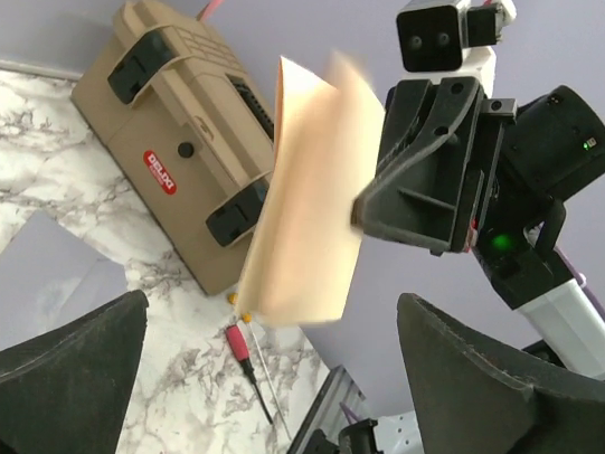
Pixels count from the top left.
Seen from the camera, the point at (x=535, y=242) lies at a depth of 0.365 meters.
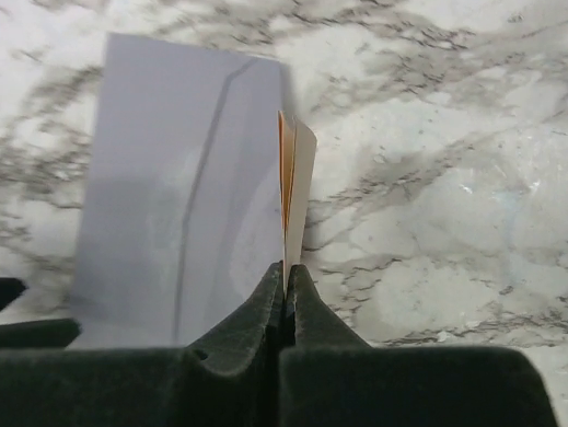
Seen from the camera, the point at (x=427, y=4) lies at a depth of 0.235 meters.
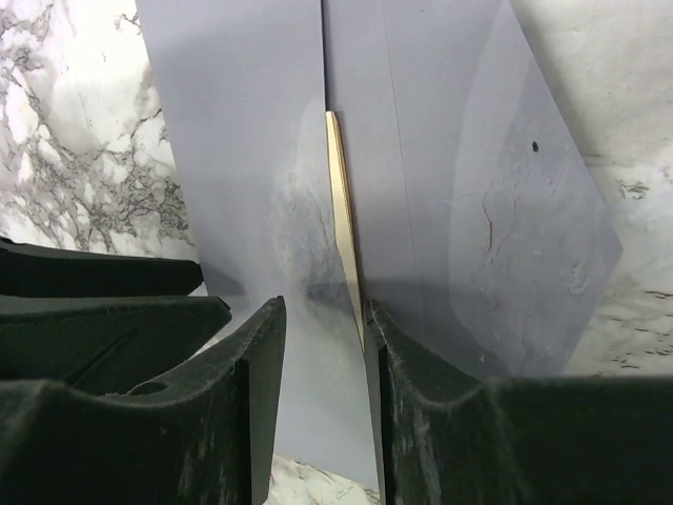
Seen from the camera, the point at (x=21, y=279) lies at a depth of 0.169 meters.
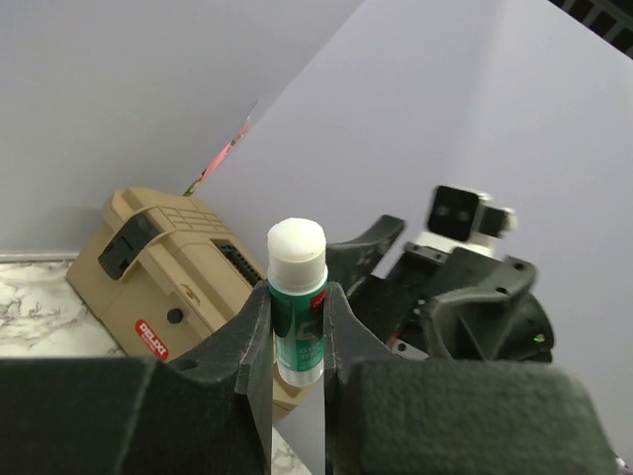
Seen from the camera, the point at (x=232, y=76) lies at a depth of 0.719 meters.
